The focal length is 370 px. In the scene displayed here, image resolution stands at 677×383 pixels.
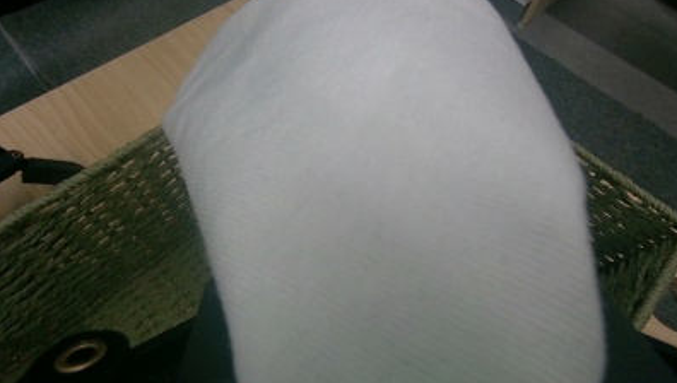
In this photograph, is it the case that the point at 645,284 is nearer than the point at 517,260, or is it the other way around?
the point at 517,260

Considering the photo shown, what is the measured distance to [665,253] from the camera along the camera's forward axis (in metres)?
0.201

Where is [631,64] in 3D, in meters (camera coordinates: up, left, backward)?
(0.461, -1.060, -1.313)

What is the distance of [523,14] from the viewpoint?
134.3 centimetres

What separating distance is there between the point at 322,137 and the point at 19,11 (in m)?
1.815

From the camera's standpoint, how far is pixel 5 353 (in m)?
0.242

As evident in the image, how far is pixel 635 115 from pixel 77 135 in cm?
150.2

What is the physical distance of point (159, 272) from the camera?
11.46 inches

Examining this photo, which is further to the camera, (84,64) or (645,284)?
(84,64)

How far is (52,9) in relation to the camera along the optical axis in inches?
53.43

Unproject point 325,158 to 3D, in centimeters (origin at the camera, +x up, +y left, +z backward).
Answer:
(0.6, 0.2, -6.6)

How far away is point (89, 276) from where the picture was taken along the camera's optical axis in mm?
251

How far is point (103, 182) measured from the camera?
0.685ft

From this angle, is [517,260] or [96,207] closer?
[517,260]

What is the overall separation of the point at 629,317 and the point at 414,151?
204mm

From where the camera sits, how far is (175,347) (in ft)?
0.233

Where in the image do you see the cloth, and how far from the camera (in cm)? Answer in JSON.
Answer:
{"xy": [387, 202], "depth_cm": 6.0}

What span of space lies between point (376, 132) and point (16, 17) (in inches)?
70.89
